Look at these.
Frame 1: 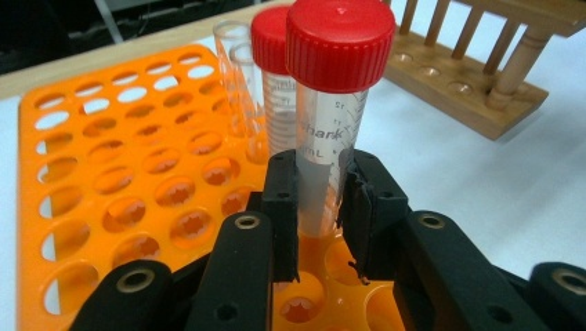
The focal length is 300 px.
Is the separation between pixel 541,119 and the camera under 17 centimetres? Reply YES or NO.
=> NO
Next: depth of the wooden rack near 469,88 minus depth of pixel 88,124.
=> About 7.1 centimetres.
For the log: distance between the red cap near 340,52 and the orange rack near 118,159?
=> Just about 13.9 centimetres.
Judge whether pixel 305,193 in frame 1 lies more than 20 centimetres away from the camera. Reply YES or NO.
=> NO
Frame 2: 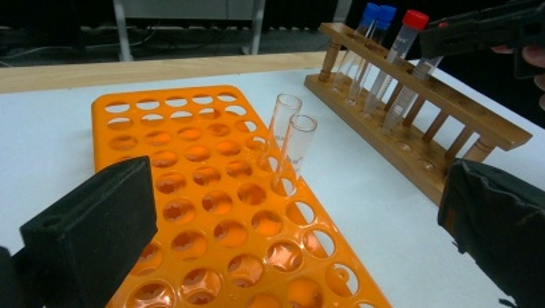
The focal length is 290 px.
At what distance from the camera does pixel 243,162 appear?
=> About 20.3 centimetres from the camera.
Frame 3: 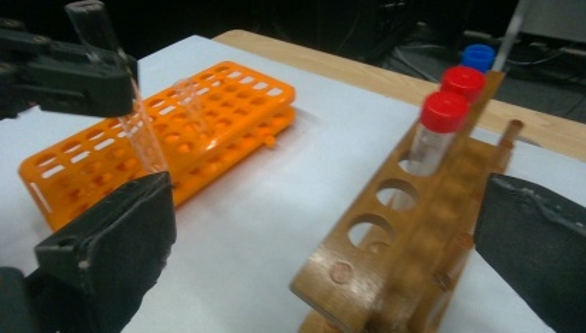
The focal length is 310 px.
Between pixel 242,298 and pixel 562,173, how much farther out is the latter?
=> By about 5.7 centimetres.
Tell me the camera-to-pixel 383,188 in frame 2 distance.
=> It's roughly 28.1 centimetres from the lens.
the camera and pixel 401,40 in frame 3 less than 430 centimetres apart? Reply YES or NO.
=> YES
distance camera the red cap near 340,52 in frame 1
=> I'd say 4.6 centimetres.
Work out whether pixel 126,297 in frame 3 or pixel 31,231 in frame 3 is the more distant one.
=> Pixel 31,231 in frame 3, it's more distant.
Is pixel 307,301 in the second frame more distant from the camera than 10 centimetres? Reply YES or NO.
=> YES
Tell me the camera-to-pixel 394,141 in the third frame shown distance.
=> 32.6 centimetres from the camera.
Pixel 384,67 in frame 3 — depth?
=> 170.1 centimetres or so.
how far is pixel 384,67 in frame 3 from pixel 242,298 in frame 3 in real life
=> 170.3 centimetres or so.
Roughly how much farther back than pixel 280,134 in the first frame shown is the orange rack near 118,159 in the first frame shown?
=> Something like 5.5 centimetres.
